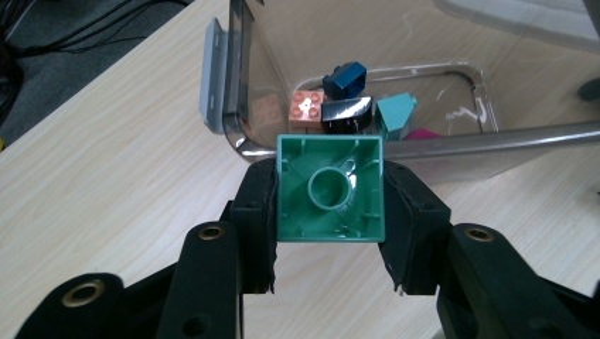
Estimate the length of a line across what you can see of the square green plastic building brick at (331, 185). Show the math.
Physical size ≈ 3.2 cm
Endpoints: (331, 136), (331, 240)
Apparent size = 240 − 136 = 104 px
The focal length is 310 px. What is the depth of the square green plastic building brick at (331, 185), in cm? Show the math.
Depth = focal length × physical size ÷ apparent size = 310 × 3.2 ÷ 104 = 9.5 cm
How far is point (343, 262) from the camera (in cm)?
27.0
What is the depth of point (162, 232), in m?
0.31
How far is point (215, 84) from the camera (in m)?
0.21
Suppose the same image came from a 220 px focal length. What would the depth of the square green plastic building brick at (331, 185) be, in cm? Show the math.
Depth = focal length × physical size ÷ apparent size = 220 × 3.2 ÷ 104 = 6.8 cm
